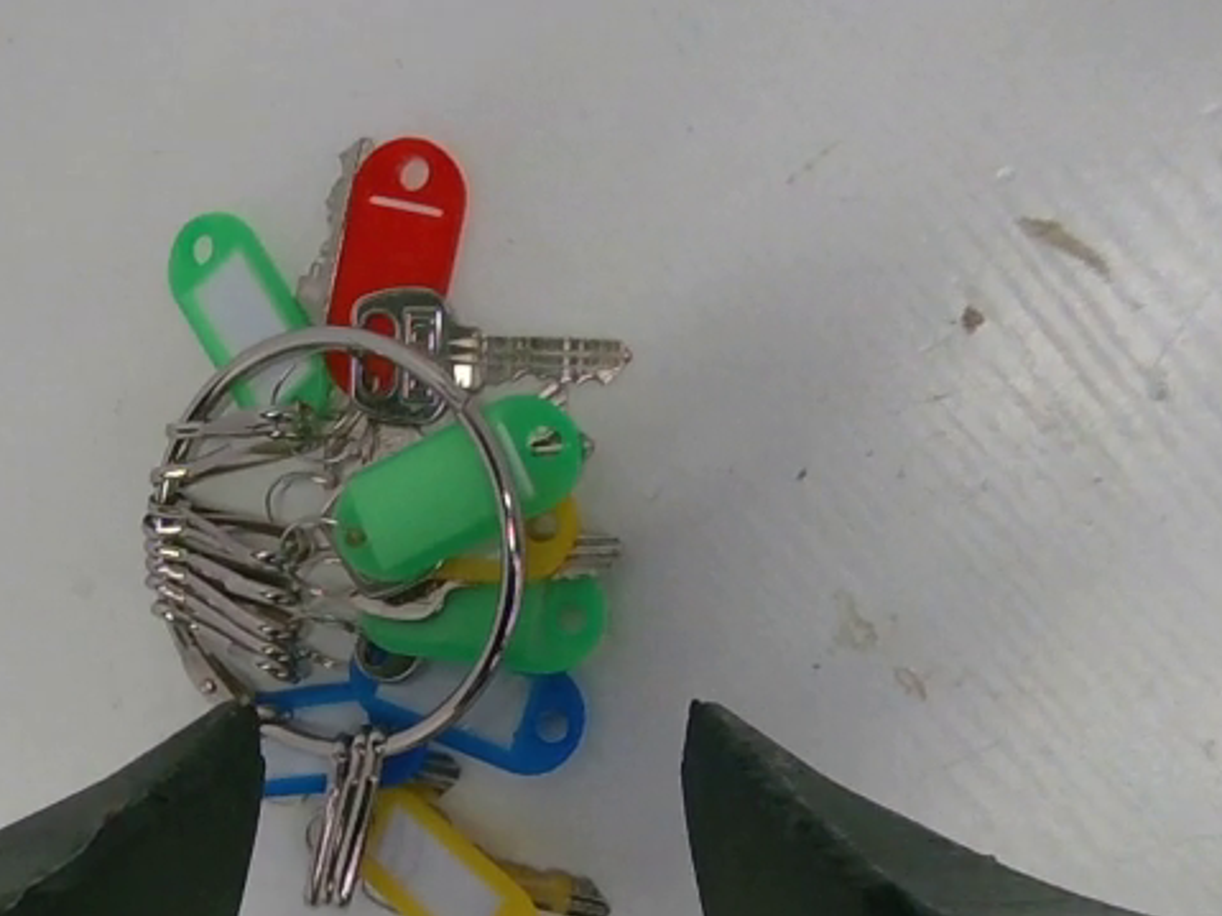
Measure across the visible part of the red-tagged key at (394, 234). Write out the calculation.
Actual size ≈ 2.2 cm
Edges: (345, 225), (458, 246)
Size in the image = √((458 - 345)² + (246 - 225)²) = 115 px
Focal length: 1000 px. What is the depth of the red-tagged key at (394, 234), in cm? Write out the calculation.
Distance from the camera = focal length × actual size / size in the image = 1000 × 2.2 / 115 = 19.1 cm
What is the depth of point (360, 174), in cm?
18.7
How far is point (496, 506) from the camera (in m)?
0.18
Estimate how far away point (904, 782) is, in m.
0.17
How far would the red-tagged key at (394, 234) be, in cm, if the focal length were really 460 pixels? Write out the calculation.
Distance from the camera = focal length × actual size / size in the image = 460 × 2.2 / 115 = 8.8 cm
